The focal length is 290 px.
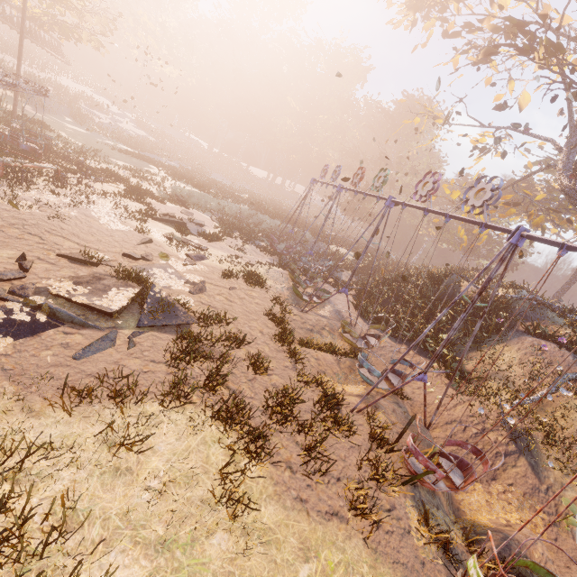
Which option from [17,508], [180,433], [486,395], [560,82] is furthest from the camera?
[560,82]

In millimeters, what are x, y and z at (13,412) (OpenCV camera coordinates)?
(-4449, 2009, 4676)

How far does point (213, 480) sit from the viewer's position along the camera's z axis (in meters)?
4.98

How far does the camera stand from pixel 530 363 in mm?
12516

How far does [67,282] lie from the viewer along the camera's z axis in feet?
26.7

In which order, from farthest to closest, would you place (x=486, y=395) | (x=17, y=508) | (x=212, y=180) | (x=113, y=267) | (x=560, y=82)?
(x=212, y=180), (x=560, y=82), (x=486, y=395), (x=113, y=267), (x=17, y=508)

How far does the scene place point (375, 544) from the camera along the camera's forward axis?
5121mm

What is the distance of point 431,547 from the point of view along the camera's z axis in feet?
18.1

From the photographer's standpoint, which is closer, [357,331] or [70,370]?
[70,370]

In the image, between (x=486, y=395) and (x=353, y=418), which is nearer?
(x=353, y=418)

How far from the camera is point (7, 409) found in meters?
4.68

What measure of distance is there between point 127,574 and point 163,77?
10100 centimetres

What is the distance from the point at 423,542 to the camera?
18.1ft

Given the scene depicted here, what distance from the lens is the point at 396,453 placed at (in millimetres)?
7410

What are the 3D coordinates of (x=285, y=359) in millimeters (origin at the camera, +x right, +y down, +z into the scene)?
(-102, 2290, 9336)

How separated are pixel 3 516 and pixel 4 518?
0.18 m

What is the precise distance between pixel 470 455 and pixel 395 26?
32.6 meters

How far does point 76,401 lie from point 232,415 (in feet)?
9.44

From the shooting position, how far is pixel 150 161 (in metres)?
32.0

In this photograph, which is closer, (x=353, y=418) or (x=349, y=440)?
(x=349, y=440)

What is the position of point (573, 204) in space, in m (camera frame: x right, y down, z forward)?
(15.72, -4.64, 15.89)

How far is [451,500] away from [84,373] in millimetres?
9819

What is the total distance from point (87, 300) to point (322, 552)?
7.55 metres
